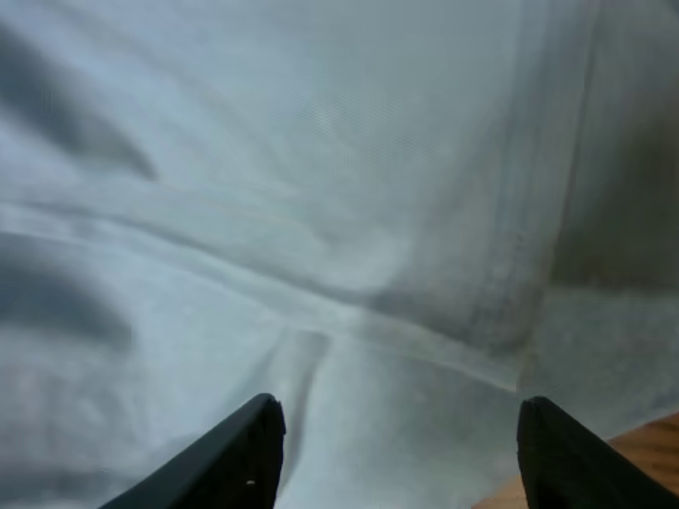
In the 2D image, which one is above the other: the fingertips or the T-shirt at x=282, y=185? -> the T-shirt at x=282, y=185
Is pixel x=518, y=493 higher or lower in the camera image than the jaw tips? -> lower
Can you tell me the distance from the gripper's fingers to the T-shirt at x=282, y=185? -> ~84 millimeters
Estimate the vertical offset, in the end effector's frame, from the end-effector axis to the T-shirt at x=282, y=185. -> up by 30 millimeters
